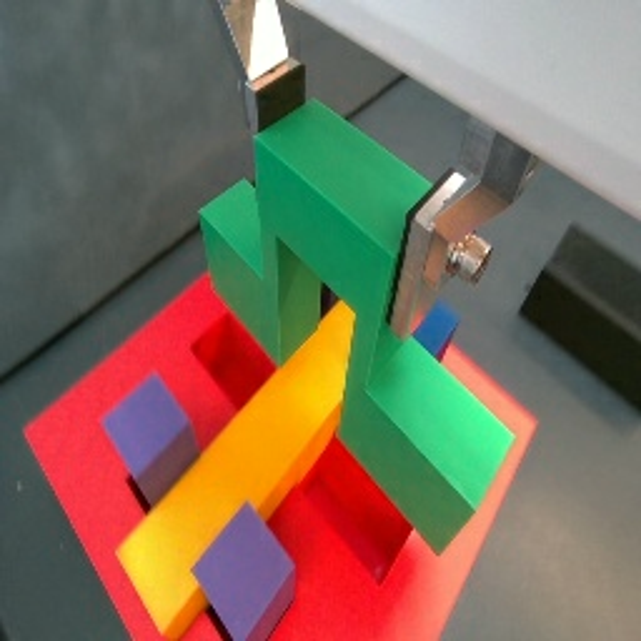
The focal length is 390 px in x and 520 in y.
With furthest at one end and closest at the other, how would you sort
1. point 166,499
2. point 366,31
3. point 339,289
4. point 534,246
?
point 534,246 > point 166,499 > point 339,289 > point 366,31

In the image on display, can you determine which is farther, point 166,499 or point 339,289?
point 166,499

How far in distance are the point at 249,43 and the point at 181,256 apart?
0.272m

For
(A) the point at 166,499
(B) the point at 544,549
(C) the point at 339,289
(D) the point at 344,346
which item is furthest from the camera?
(B) the point at 544,549

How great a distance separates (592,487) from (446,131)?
35.9 centimetres

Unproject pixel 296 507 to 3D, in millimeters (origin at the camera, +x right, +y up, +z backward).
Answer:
(-9, -79, -224)

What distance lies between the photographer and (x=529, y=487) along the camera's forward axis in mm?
293

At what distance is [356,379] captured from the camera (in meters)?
0.159

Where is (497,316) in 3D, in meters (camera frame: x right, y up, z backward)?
(0.174, 0.005, -0.370)

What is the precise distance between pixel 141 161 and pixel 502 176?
1.134 ft

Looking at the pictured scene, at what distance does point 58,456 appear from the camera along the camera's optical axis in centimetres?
22.9

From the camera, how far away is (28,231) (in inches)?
12.17

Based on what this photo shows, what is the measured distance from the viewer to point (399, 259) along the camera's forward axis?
0.389 feet

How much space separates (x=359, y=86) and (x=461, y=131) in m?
0.143

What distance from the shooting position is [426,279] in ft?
0.370

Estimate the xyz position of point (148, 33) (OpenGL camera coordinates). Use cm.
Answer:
(-15.1, 20.0, -35.8)

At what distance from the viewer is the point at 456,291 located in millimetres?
382

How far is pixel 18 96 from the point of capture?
303 mm

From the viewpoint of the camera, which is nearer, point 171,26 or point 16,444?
point 16,444

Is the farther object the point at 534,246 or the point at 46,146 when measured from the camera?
the point at 534,246

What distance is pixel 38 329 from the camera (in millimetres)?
317

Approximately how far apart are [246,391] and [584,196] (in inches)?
17.17

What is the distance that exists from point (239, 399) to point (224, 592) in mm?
161
